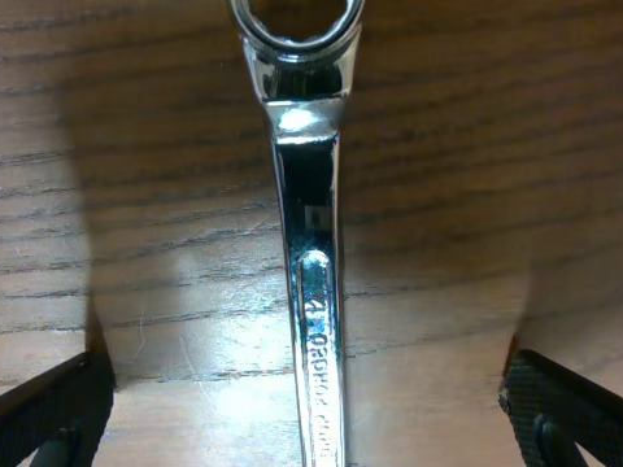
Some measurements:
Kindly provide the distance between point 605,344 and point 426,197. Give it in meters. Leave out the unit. 0.058
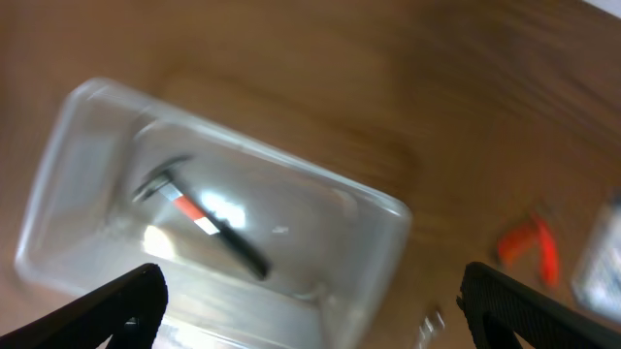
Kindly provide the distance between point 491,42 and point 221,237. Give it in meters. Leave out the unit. 0.419
